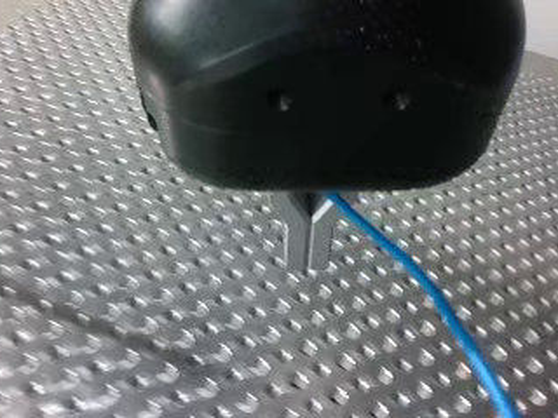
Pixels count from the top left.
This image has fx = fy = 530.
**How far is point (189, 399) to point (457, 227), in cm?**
22.1 cm

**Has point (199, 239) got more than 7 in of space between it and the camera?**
yes

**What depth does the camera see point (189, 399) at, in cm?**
24.0 cm

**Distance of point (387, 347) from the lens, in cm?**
28.7 cm

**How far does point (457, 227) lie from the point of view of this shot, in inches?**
14.5 in

